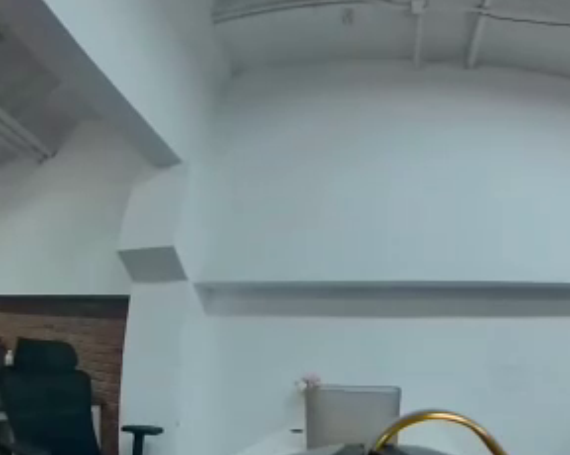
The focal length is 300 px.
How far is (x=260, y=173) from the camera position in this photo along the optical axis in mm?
1788

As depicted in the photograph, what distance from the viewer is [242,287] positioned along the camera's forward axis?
1.641 metres

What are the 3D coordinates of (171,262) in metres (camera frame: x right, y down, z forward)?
(-0.596, 0.165, 1.577)

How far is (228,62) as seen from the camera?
2.264m

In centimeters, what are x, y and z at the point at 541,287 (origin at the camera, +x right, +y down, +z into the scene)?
(125.1, 25.0, 110.5)

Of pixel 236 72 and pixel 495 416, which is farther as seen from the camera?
pixel 236 72

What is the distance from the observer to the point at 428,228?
1.334 m

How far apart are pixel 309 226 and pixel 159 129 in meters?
0.938

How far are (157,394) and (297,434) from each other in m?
0.747

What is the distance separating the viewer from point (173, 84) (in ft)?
5.549

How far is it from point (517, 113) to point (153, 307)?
2.426 meters

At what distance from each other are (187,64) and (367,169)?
124.7 cm

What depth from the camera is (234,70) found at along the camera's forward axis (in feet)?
7.658

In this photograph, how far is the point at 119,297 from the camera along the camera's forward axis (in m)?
1.863

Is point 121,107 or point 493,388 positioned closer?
point 493,388

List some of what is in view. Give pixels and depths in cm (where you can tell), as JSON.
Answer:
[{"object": "gold hook", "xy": [438, 414]}, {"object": "container", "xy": [355, 418], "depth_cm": 85.4}]

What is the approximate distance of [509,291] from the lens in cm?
120.0

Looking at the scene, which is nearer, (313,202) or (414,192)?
(414,192)
